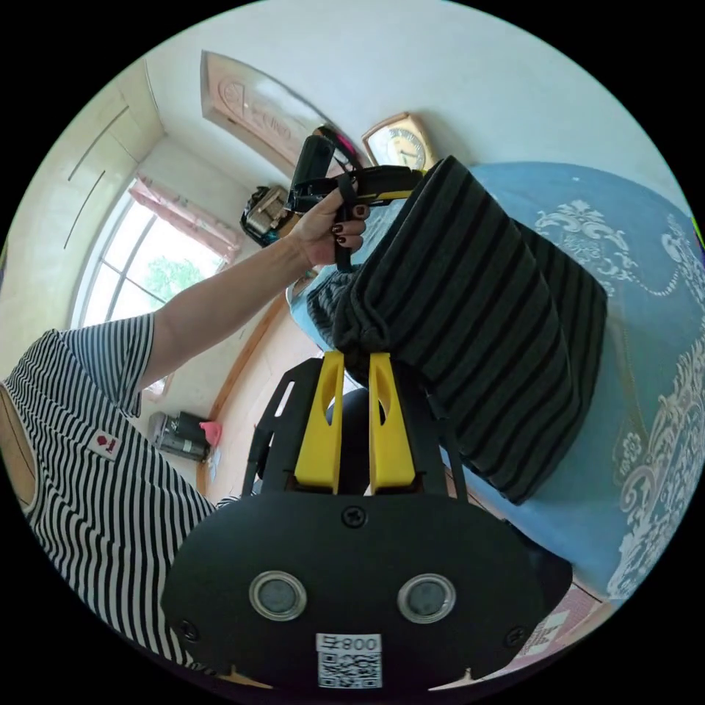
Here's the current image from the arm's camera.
[request] Compared with the spot at x=211, y=407, is the spot at x=405, y=478 closer to the camera? Answer yes or no.
[reply] yes
[request] which is nearer, the spot at x=261, y=333 or the spot at x=219, y=233
[reply] the spot at x=219, y=233
[request] I'd like the distance from the camera to the spot at x=322, y=303. [m]
[reply] 0.69 meters
